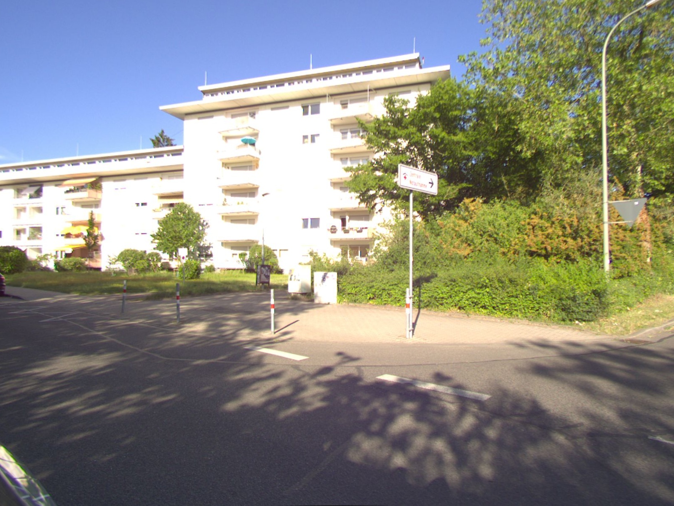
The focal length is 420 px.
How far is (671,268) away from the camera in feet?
56.9

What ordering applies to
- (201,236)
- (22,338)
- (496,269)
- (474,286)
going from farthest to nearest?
(201,236), (496,269), (474,286), (22,338)

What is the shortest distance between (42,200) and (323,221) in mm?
42977

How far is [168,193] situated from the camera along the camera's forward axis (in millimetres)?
47403

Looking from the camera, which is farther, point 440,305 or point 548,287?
point 440,305

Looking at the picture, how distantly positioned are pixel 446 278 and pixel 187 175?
132 ft

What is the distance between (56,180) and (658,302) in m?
64.0

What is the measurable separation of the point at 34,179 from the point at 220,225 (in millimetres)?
33173

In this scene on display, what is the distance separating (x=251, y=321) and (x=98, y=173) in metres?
53.0

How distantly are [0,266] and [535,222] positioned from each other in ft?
145

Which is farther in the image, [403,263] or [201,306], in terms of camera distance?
[201,306]

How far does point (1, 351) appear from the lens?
789 centimetres

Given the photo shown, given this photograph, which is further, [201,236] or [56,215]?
[56,215]

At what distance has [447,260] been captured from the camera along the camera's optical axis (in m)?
14.3

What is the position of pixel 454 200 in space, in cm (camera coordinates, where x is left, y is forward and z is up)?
(-545, 1947, 239)

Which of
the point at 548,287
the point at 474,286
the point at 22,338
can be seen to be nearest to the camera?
the point at 22,338

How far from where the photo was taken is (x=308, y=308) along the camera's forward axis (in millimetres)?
14550

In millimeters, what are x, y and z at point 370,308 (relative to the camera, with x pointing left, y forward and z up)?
(-1080, 13726, -1742)

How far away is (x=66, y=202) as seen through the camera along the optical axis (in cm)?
5275

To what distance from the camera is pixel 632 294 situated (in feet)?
41.4

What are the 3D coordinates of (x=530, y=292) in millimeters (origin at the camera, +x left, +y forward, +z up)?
(-4938, 10676, -977)

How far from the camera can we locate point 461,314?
11872mm

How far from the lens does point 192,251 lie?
137ft
